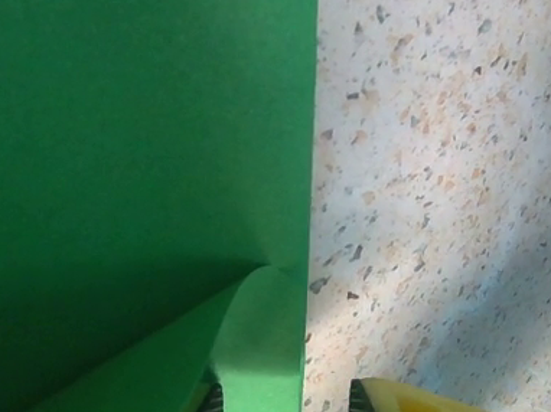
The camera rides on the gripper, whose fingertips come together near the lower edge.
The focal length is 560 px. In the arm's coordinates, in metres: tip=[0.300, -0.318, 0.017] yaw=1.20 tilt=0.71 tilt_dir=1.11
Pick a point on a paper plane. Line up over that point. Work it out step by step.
Paper plane: at (58, 141)
Going straight down, the gripper lands at: (256, 381)
Error right in the picture ≈ -0.025 m
Error up in the picture ≈ 0.053 m
Picture right, in the arm's axes = (cos(yaw), sin(yaw)) = (cos(1.20), sin(1.20)) = (0.362, 0.932)
Picture up, in the arm's axes = (-sin(yaw), cos(yaw)) = (-0.932, 0.362)
Move = error right × picture right + error up × picture up = -0.025 × (0.362, 0.932) + 0.053 × (-0.932, 0.362) = (-0.058, -0.004) m
Goal = tip + move = (0.300, -0.318) + (-0.058, -0.004) = (0.242, -0.322) m
Distance to move = √((-0.058)² + (-0.004)²) = 0.058 m
Lined up before the move (within 0.02 m)? 0.058 ≥ 0.02, so no
